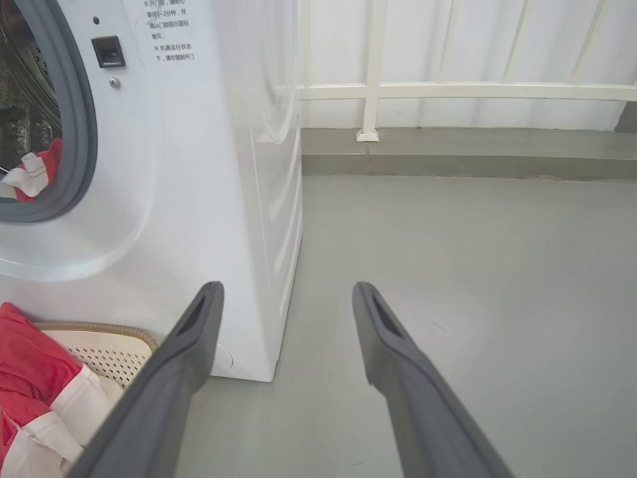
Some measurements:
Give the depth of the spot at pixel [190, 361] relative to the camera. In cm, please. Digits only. 7.2
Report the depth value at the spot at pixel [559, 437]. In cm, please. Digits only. 43.9
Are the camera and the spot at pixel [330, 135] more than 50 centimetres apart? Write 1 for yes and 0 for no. 1
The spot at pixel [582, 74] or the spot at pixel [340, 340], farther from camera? spot at pixel [582, 74]
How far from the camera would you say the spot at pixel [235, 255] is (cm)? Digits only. 31.4
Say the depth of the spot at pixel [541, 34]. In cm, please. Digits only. 94.6
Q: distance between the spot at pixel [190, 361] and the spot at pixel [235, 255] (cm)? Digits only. 24.7
